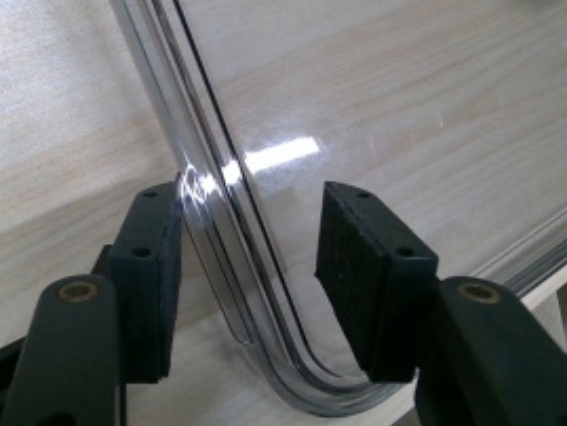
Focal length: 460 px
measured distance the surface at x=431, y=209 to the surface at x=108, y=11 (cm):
10.6
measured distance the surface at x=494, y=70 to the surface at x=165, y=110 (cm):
11.1
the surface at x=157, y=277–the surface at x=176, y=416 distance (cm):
5.4
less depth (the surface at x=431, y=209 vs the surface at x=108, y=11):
surface at x=108, y=11
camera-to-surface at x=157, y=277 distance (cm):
7.2
